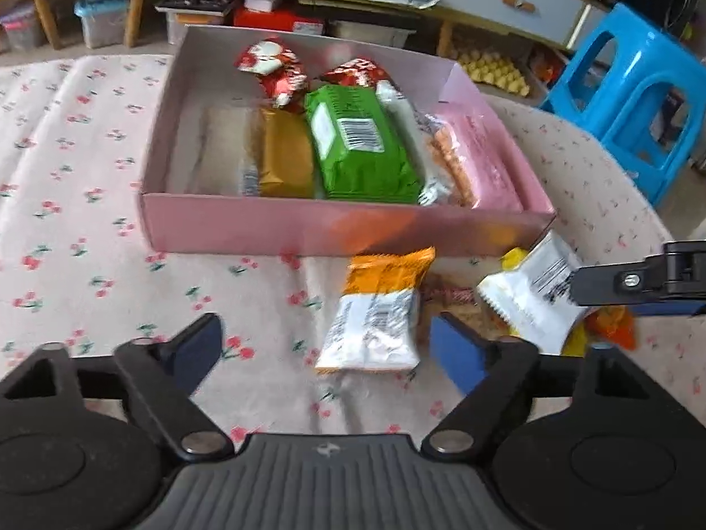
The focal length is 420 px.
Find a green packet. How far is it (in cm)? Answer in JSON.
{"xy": [363, 160], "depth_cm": 23.4}
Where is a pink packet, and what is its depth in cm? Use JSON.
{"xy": [482, 177], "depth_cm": 25.0}
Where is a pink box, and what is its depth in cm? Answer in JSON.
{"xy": [181, 223], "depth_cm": 19.9}
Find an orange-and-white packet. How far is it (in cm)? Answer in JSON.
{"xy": [372, 330], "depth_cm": 19.1}
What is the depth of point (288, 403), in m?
0.18
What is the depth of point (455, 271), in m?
0.25
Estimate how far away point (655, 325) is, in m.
0.25
